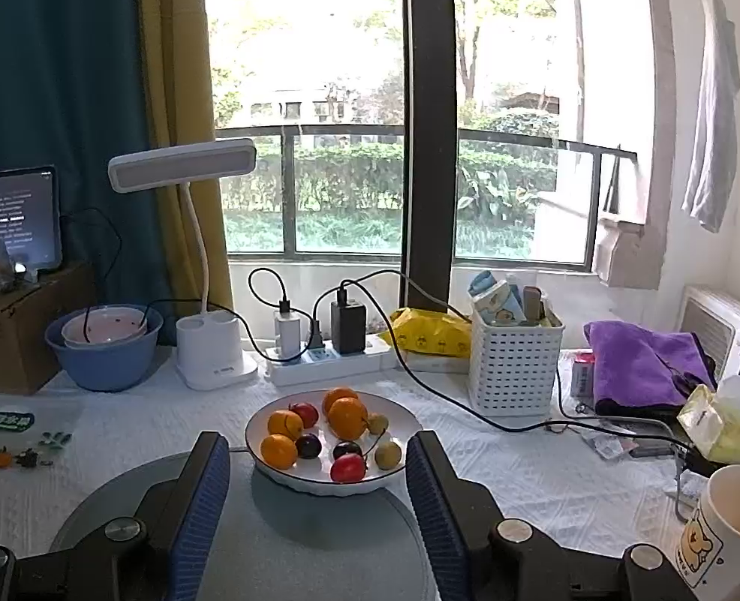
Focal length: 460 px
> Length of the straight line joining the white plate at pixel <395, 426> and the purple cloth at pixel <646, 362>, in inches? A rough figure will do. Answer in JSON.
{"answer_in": 14}
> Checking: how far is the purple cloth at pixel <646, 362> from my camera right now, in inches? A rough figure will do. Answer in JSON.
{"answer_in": 21}
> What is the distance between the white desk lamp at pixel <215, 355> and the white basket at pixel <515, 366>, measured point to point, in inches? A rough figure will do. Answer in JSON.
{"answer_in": 15}
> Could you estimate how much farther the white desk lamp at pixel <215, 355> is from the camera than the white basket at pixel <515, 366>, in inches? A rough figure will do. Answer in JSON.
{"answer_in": 4}
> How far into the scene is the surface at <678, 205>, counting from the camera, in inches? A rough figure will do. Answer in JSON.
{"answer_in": 75}
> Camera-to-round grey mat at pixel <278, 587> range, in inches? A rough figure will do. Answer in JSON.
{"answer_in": 11}
